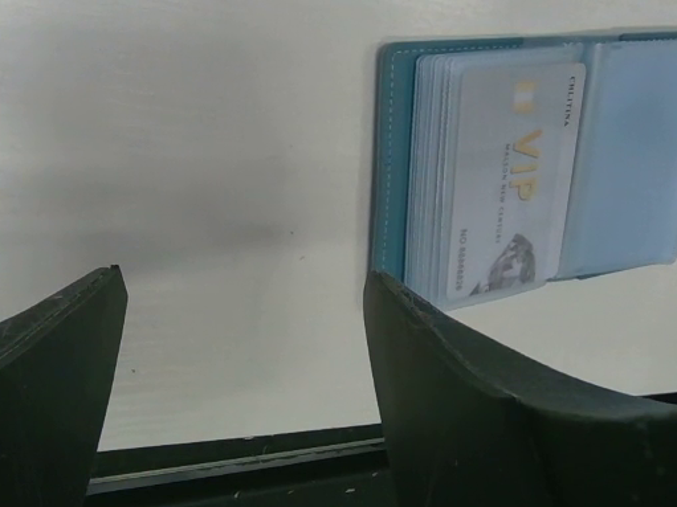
Query: Consider the card holder at [647, 143]. Is the silvery credit card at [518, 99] to its right or its left in the image?
Result: left
Query: Does pushing the gripper 0.04 m ahead make its fingertips undershoot the card holder at [647, 143]? Return a boolean.
Result: True
Query: Would 0.04 m of travel straight ahead put the fingertips further forward than the silvery credit card? Return a boolean.
Result: False
